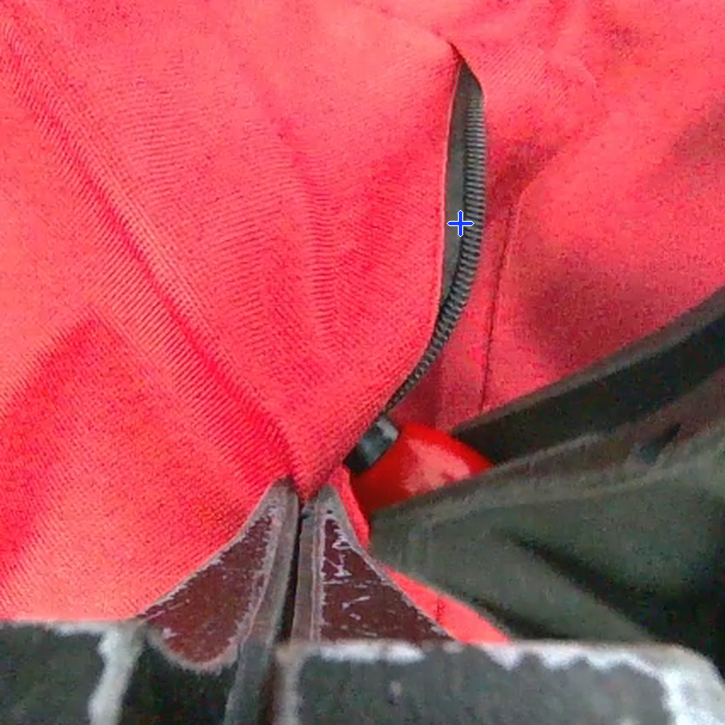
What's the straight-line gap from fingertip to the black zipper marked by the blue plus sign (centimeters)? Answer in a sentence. The black zipper marked by the blue plus sign lies roughly 6.7 centimetres from the fingertips.
